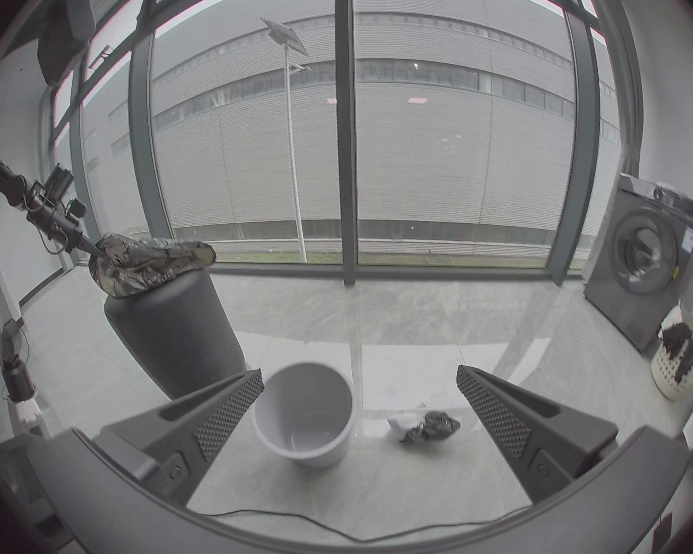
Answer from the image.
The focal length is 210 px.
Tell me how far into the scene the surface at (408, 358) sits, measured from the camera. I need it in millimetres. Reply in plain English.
The surface at (408, 358) sits 212 millimetres from the camera.

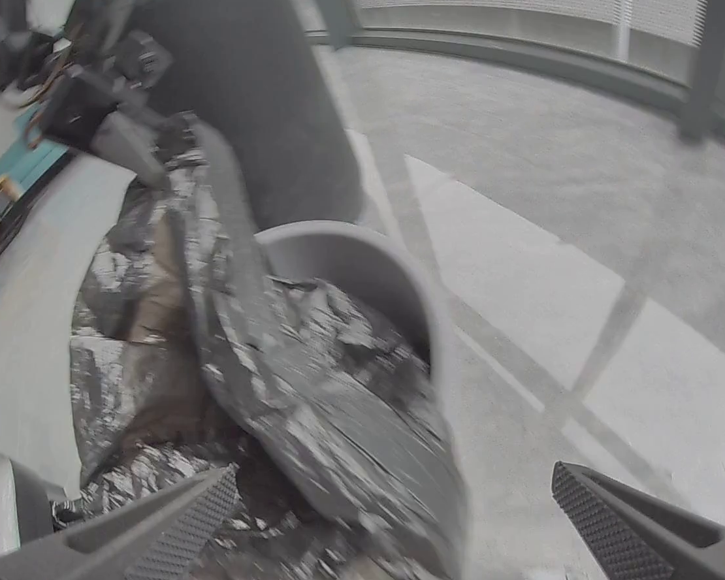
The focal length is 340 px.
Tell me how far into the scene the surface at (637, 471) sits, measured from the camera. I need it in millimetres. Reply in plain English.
The surface at (637, 471) sits 238 millimetres from the camera.

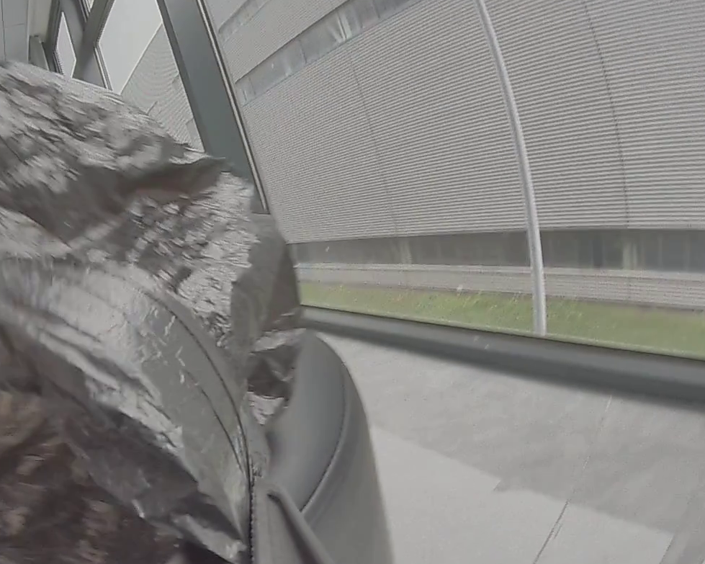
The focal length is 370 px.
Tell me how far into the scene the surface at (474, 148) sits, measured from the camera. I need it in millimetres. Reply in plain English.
The surface at (474, 148) sits 789 millimetres from the camera.

